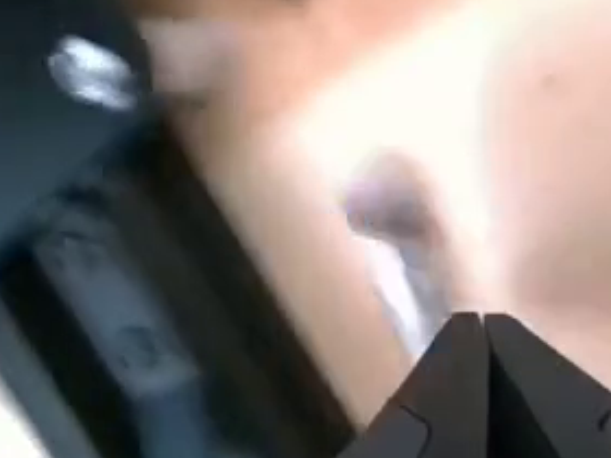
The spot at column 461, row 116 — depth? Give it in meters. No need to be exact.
Roughly 0.10 meters.
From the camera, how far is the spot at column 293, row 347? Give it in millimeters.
Roughly 137 millimeters.
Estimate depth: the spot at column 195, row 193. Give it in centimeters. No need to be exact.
Roughly 13 centimeters.
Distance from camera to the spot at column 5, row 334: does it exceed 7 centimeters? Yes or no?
Yes.
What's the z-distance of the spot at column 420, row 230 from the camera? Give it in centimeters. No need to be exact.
Roughly 11 centimeters.
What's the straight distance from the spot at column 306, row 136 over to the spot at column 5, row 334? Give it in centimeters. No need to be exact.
Roughly 7 centimeters.
